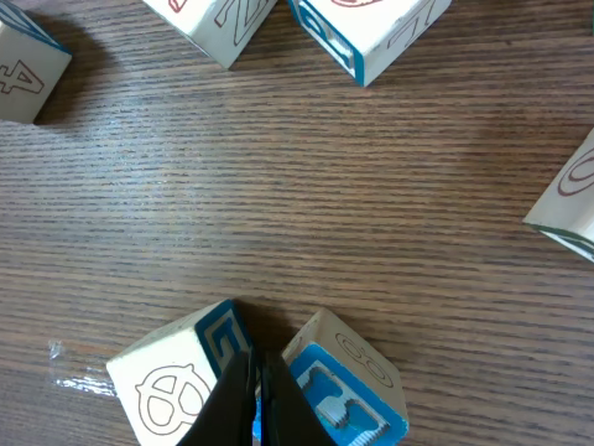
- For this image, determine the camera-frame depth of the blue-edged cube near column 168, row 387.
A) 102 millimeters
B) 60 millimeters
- A
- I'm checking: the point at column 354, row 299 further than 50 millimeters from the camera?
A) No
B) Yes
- B
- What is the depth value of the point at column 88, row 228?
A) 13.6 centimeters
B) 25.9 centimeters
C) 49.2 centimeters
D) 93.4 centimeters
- A
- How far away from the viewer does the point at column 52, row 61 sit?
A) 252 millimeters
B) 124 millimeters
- B
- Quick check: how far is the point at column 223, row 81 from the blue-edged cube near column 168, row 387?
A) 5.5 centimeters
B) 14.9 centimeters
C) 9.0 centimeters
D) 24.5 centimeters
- C
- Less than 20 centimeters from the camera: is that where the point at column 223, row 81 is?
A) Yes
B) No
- A
